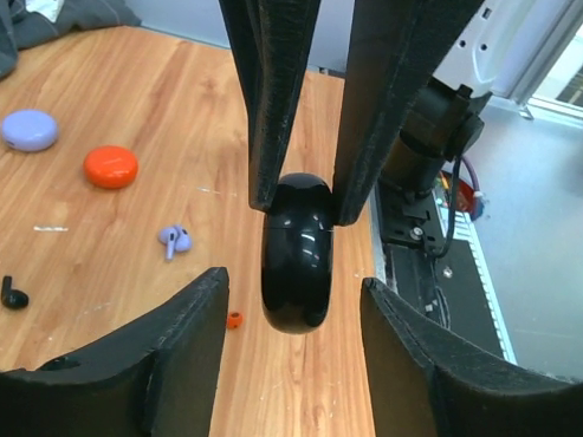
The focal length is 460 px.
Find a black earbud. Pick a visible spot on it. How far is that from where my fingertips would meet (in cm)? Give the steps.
Where the fingertips would meet: at (291, 281), depth: about 14.9 cm
Black earbud: at (14, 299), depth: about 33.4 cm
Ahead = object depth - fingertip depth = 33.4 - 14.9 = 18.5 cm
Right of the fingertips: about -20.3 cm
Down from the fingertips: about 3.7 cm
Distance = sqrt(ahead^2 + right^2 + down^2) = sqrt(18.5^2 + (-20.3)^2 + 3.7^2) = 27.7 cm
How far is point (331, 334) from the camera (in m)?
0.39
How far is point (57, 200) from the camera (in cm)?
41.3
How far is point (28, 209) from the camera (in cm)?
39.9
